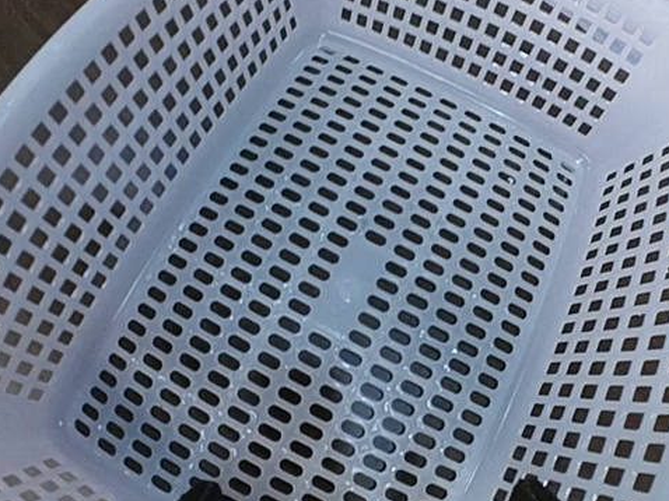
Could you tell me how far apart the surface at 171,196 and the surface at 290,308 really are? 80 millimeters
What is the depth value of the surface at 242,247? 227 millimeters
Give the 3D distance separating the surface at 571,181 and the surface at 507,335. 100 millimeters
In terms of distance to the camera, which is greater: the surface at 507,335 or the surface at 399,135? The surface at 399,135
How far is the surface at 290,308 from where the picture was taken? 218 millimeters
